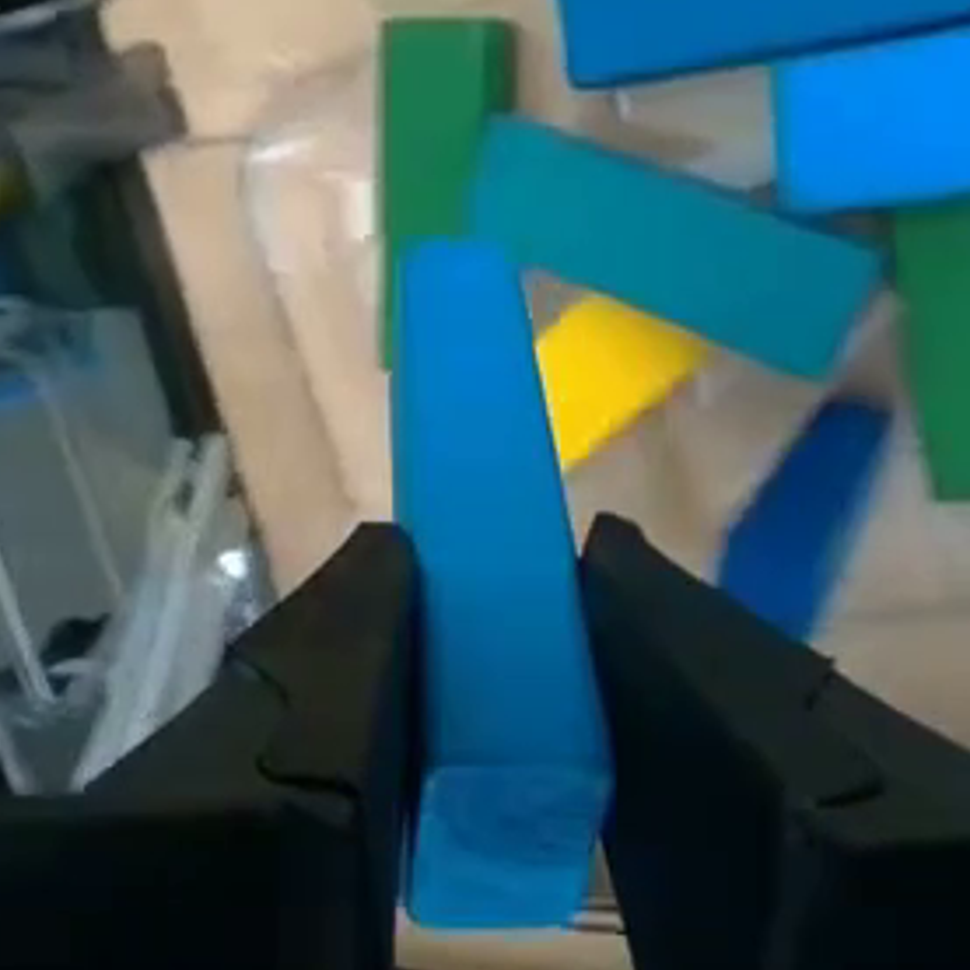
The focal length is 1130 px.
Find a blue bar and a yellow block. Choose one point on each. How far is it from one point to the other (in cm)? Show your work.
Blue bar: at (639, 232), depth ≈ 21.1 cm
Yellow block: at (614, 358), depth ≈ 22.6 cm
Difference in the image plane ≈ 2.3 cm
Depth difference = 22.6 − 21.1 = 1.5 cm
Total distance = √(difference in the image plane² + depth difference²) = √(2.3² + 1.5²) = 2.7 cm
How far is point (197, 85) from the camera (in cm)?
28.8
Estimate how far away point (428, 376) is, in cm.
12.4
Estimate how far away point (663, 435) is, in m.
0.25
